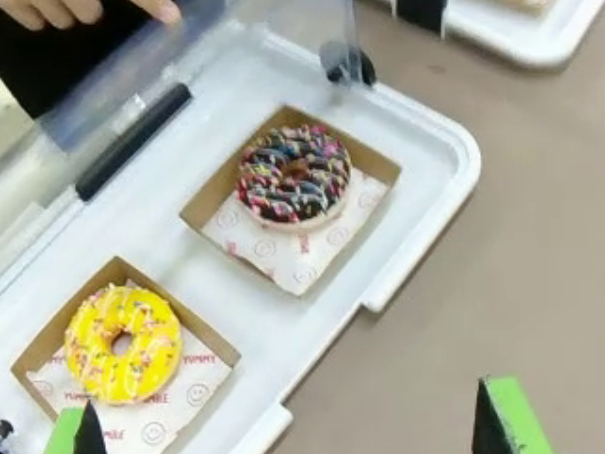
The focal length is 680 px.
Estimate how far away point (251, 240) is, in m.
0.570
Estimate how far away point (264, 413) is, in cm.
49.1
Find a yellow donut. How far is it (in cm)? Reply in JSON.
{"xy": [132, 311], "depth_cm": 51.9}
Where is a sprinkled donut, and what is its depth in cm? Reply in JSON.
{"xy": [294, 170], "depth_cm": 55.6}
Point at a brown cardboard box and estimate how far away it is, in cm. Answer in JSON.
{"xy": [370, 161], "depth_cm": 57.6}
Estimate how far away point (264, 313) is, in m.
0.535
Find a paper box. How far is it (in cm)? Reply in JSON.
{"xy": [294, 259], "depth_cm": 55.6}
